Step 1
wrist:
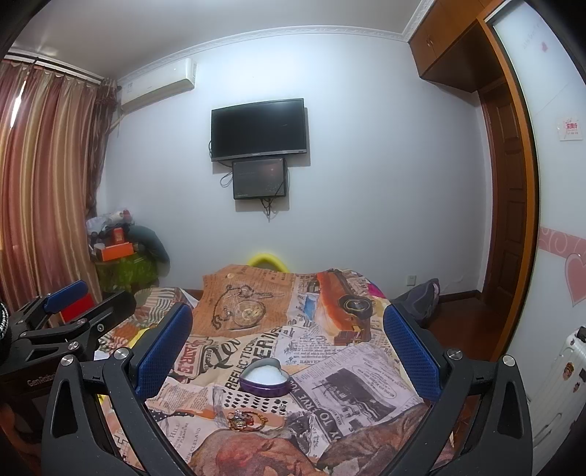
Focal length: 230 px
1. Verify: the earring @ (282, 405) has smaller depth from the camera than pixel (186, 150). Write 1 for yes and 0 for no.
1
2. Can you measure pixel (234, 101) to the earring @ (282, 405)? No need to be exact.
~1.9 metres
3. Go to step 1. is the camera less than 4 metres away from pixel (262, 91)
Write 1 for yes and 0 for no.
1
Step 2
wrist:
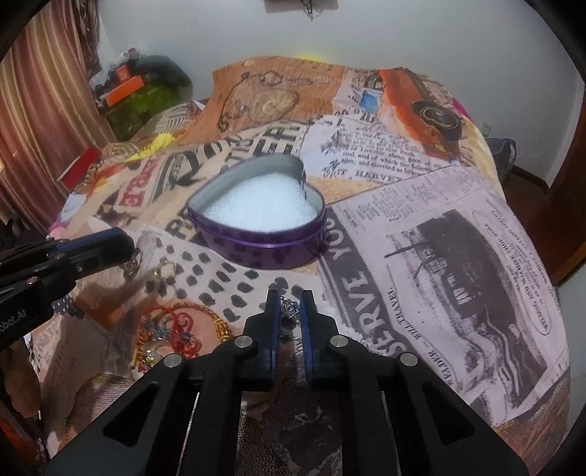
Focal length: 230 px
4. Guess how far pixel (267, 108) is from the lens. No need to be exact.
~0.5 metres
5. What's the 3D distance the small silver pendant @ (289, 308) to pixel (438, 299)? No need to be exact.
~0.1 metres
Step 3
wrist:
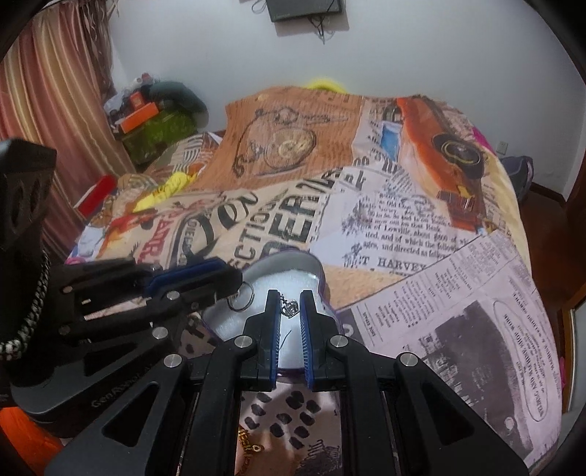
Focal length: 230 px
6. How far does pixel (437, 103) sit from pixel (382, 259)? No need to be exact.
~0.6 metres
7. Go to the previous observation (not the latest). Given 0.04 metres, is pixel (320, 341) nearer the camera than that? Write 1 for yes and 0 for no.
0
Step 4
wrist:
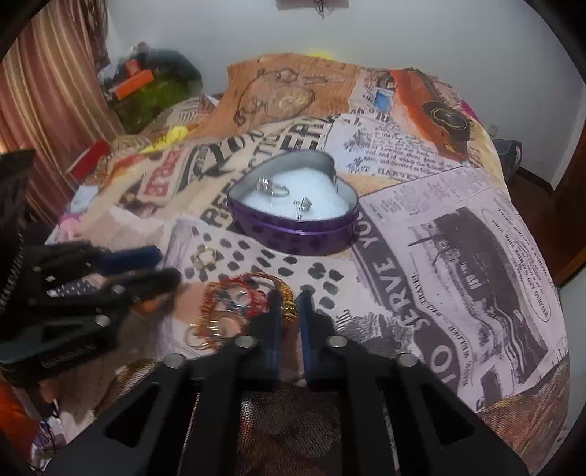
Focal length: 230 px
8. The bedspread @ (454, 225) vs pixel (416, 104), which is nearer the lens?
The bedspread @ (454, 225)
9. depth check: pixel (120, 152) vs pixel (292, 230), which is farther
Pixel (120, 152)
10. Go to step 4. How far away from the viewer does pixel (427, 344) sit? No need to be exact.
~0.1 metres
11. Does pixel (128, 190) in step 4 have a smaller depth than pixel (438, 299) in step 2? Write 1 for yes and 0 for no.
0
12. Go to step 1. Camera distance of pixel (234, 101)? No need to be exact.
~1.5 metres
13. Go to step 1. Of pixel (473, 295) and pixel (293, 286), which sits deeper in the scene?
Pixel (473, 295)
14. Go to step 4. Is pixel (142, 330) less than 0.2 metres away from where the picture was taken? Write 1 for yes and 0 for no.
1
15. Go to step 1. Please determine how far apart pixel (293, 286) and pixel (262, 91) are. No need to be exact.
~1.5 metres
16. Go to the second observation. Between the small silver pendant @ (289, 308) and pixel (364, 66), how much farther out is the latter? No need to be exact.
~0.8 metres
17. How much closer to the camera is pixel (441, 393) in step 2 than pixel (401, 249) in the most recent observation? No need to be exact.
0.1 metres
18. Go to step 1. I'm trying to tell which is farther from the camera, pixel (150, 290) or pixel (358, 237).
Pixel (358, 237)
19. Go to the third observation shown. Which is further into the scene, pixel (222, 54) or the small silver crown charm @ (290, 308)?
Pixel (222, 54)
